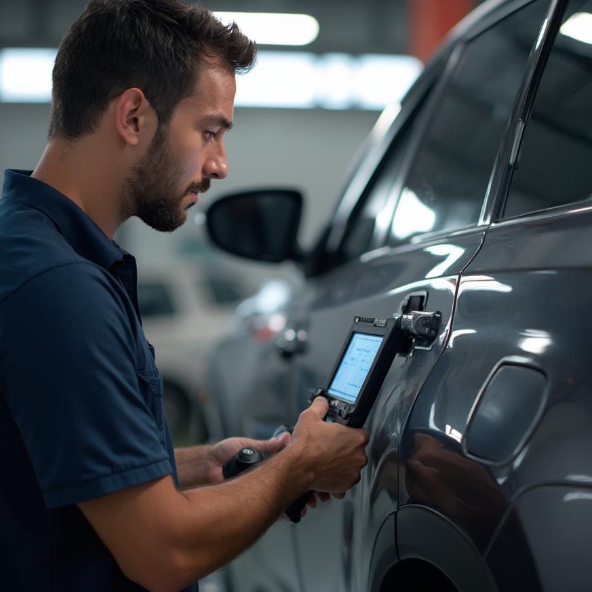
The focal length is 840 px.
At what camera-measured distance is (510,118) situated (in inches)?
52.1

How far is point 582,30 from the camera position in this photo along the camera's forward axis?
4.08ft

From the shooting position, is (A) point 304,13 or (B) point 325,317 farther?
(A) point 304,13

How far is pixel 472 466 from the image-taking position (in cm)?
95

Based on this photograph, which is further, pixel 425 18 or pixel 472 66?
pixel 425 18

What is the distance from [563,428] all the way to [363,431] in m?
0.51

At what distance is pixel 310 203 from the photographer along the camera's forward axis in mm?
14742

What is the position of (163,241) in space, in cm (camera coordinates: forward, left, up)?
(1390, 218, 90)

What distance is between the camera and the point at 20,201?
1.24 metres

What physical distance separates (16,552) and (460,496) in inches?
24.4

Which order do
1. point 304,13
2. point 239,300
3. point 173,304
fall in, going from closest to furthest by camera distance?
point 173,304
point 239,300
point 304,13

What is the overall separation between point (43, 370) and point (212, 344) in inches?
246

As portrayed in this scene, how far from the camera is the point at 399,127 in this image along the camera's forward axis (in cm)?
203

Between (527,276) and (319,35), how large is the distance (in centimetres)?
1325

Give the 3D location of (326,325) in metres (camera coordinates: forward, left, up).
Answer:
(1.83, -0.07, -0.06)

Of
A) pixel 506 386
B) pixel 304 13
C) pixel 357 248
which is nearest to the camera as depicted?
pixel 506 386

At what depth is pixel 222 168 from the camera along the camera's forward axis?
1419 mm

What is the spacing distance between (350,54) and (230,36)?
12879 millimetres

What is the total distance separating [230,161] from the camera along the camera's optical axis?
1386cm

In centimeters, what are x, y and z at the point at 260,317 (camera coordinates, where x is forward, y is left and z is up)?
(267, 11, -7)

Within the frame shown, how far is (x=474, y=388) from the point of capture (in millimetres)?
999

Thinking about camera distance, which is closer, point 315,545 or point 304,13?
point 315,545

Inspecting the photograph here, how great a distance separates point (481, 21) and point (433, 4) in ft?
23.6
